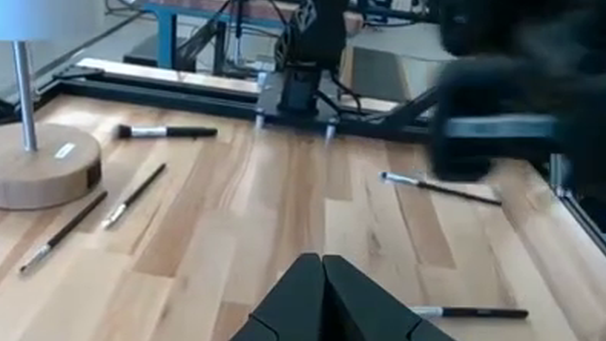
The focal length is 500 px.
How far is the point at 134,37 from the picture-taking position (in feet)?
12.646

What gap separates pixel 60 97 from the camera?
2.407ft

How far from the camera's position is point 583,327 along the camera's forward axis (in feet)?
1.465

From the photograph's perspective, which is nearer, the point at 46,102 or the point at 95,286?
the point at 95,286

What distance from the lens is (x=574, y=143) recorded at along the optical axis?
23.5 cm

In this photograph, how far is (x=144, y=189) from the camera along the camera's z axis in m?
0.543

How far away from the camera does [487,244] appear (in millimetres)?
546

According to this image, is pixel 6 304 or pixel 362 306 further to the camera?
pixel 6 304

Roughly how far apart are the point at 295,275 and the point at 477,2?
1.030ft

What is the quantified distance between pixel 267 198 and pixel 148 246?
0.512 ft

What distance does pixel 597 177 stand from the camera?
23.1 cm

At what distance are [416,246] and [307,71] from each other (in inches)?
13.08

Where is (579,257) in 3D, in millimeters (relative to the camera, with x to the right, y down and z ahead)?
(303, 96, 551)

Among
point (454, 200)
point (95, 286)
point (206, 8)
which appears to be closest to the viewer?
point (95, 286)

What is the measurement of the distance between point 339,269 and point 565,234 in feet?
1.912

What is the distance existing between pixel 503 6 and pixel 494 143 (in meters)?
0.130

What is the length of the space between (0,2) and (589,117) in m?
0.414

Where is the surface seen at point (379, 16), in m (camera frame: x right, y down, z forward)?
(0.288, -0.580, 1.918)

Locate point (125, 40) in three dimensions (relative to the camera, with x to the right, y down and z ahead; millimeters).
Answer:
(-1347, -976, 3740)

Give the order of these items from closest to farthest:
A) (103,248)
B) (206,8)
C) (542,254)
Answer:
(103,248) < (542,254) < (206,8)

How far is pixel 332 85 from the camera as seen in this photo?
0.791 metres

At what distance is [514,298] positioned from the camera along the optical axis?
47.0 centimetres

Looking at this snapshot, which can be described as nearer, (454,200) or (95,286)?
(95,286)
